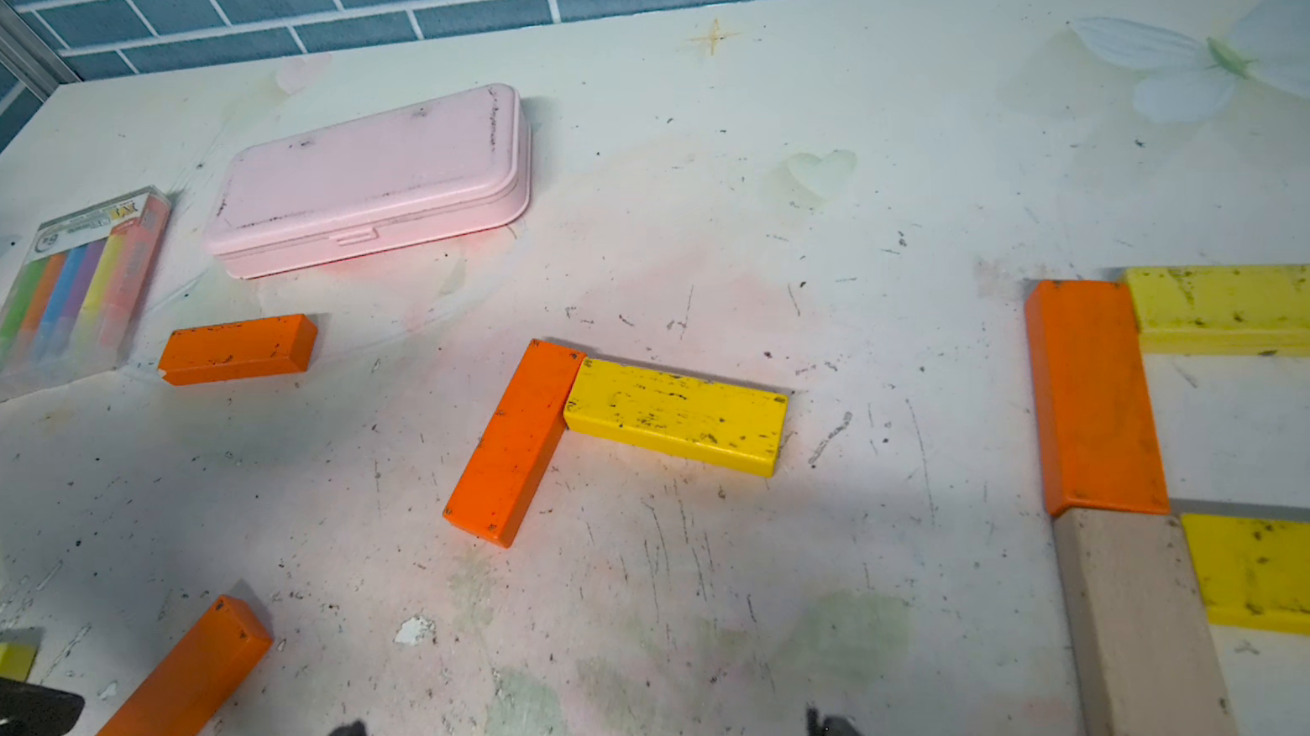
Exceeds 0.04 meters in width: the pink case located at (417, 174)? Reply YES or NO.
YES
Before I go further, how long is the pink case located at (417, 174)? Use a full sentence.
The longest visible dimension of the pink case located at (417, 174) is 0.204 meters.
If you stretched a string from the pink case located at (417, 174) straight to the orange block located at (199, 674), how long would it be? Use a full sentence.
The 3D distance between the pink case located at (417, 174) and the orange block located at (199, 674) comes to 0.253 meters.
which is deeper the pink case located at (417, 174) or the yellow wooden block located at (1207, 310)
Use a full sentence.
Checking the pink case located at (417, 174) against the yellow wooden block located at (1207, 310), the farther from the camera turns out to be the pink case.
